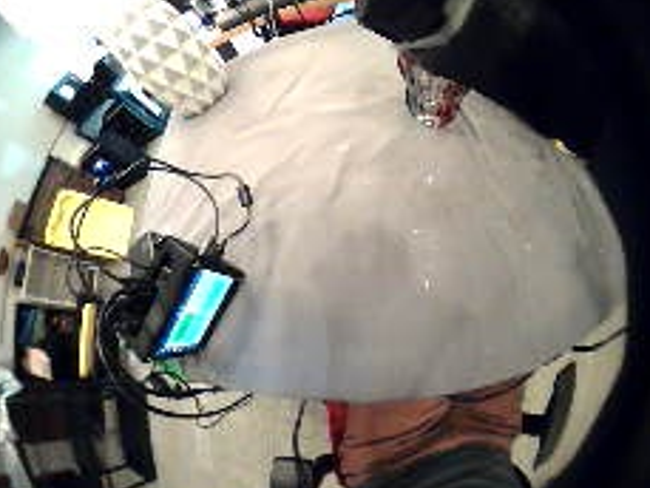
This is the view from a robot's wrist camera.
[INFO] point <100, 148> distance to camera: 108.1 centimetres
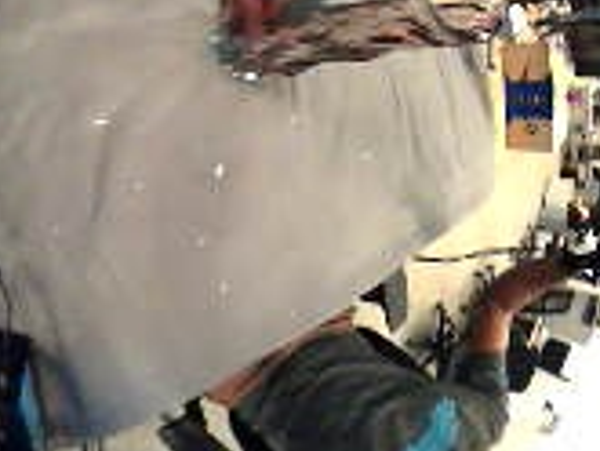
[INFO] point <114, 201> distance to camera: 24.1 centimetres
